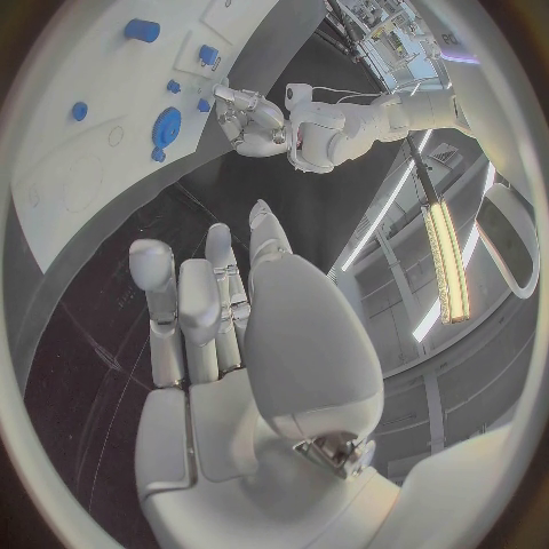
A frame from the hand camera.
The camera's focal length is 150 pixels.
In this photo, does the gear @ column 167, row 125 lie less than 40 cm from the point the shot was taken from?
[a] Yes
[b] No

a

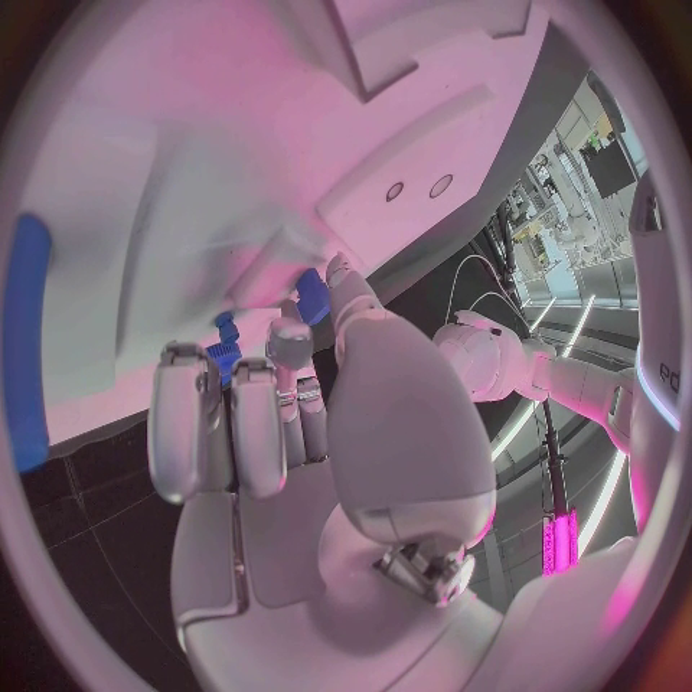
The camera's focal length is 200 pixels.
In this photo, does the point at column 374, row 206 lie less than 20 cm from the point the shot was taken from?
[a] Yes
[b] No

a

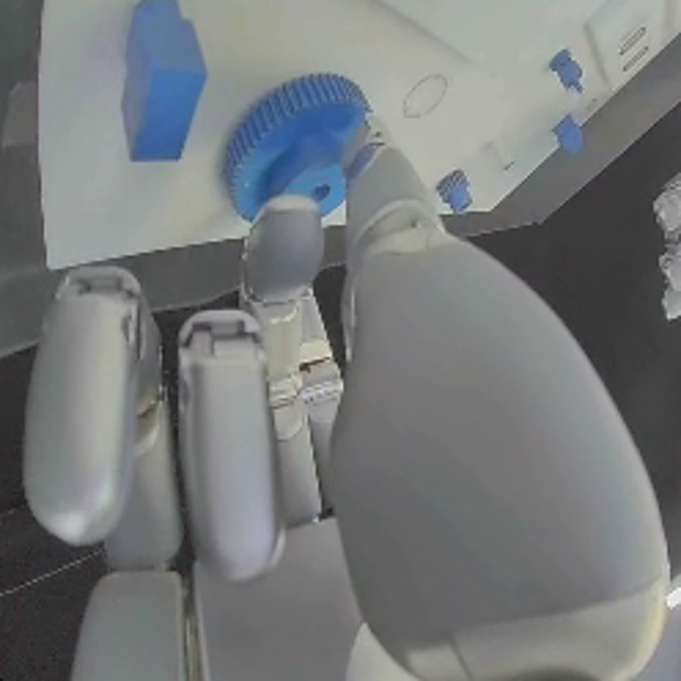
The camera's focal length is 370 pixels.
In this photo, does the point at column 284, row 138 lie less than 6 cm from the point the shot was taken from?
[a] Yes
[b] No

b

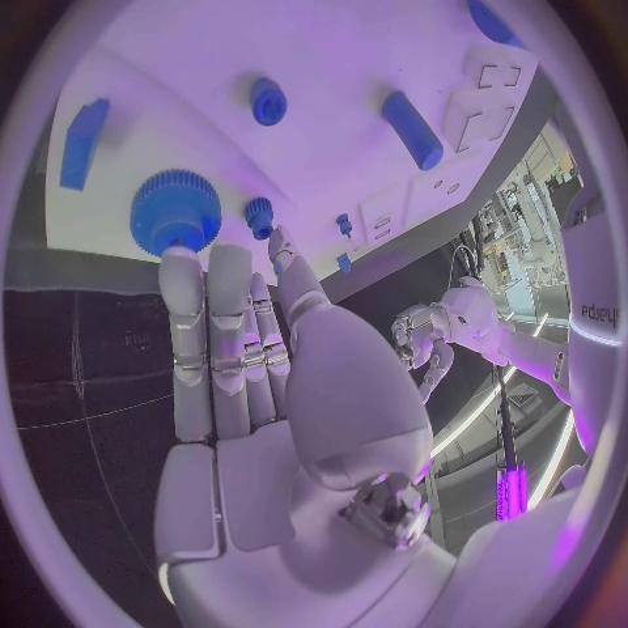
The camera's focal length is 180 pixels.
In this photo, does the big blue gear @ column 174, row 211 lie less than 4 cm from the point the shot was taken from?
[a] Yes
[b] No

b

